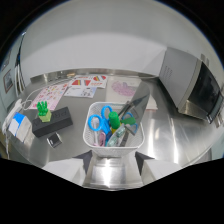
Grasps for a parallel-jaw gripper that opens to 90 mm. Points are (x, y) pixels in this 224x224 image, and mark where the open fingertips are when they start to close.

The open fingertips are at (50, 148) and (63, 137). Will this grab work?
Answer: Yes

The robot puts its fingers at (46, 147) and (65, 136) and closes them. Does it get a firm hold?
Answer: Yes

